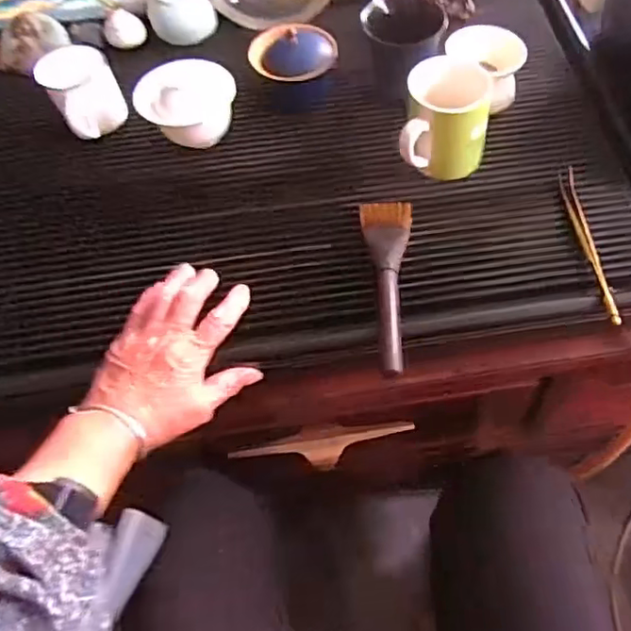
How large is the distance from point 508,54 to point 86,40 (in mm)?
479

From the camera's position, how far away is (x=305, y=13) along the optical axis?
703 mm

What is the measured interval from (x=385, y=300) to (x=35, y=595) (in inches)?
11.64

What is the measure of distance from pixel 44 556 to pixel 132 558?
0.082 meters

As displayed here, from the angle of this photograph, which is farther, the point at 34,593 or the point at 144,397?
the point at 144,397

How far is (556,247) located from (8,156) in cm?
66.6

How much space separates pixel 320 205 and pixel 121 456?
52.3cm

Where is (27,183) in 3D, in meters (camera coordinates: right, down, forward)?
(-0.359, -0.172, 0.802)

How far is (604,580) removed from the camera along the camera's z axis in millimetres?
832

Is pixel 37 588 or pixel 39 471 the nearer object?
pixel 37 588

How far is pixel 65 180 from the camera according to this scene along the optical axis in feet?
2.615

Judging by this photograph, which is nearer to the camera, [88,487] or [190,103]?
[88,487]

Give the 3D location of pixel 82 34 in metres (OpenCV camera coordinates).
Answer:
(-0.264, -0.327, 0.707)

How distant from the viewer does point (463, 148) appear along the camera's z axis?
0.527 meters

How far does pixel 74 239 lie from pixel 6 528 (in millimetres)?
564

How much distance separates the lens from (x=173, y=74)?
574 millimetres

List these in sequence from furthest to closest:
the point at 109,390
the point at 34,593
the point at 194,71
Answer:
the point at 194,71, the point at 109,390, the point at 34,593

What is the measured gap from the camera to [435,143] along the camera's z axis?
1.721 ft

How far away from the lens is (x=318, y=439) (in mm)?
648

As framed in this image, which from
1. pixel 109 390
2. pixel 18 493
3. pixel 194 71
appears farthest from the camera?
pixel 194 71

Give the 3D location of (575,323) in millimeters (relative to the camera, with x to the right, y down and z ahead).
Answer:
(245, 7, 532)

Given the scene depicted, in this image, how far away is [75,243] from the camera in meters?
0.829

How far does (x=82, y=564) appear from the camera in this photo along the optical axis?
33.4cm
